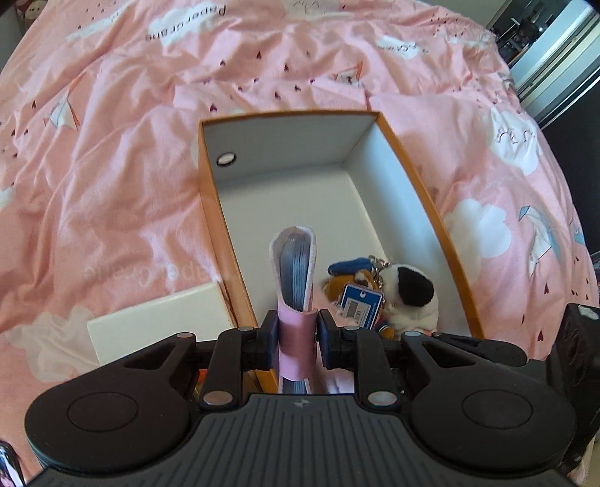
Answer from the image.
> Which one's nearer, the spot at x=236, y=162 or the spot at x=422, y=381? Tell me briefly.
Looks like the spot at x=422, y=381.
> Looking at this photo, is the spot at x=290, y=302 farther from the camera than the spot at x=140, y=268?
no
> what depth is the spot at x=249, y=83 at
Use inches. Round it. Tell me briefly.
I'd estimate 15 in.
